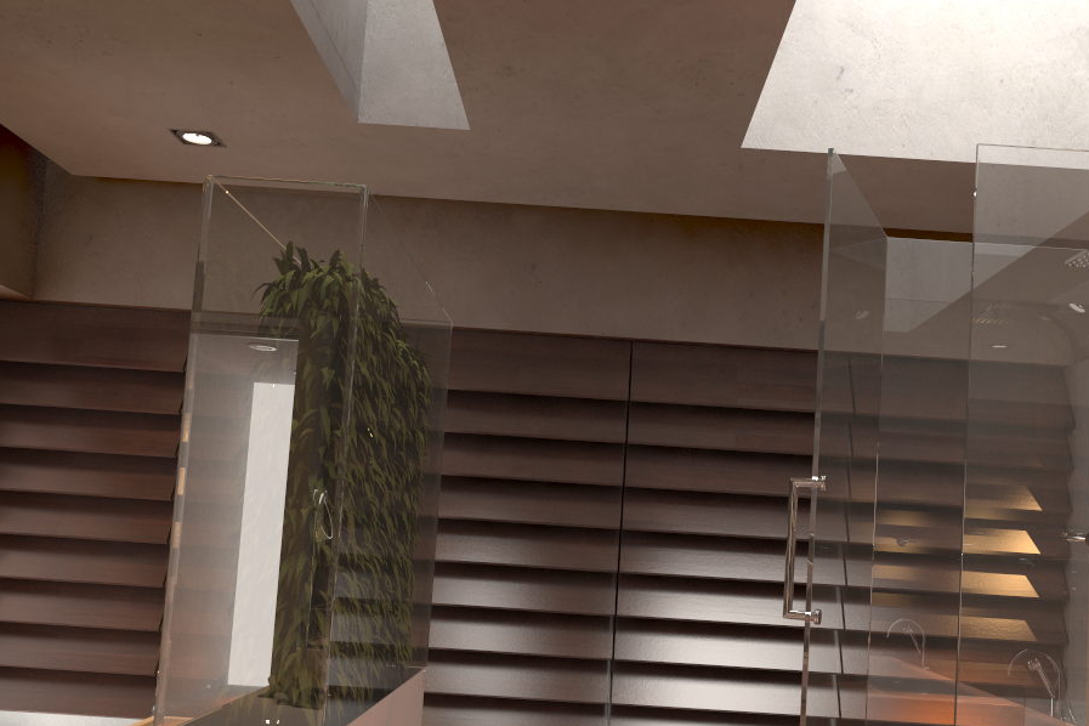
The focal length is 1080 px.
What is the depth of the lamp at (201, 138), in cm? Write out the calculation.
Opposite edges: (171, 129), (224, 145)
Physical span: about 20.7 cm
Span in the image = sqrt((224 - 171)^2 + (145 - 129)^2) = 55 px
Distance from the camera = focal length * physical span / span in the image = 1080 * 20.7 / 55 = 406.5 cm
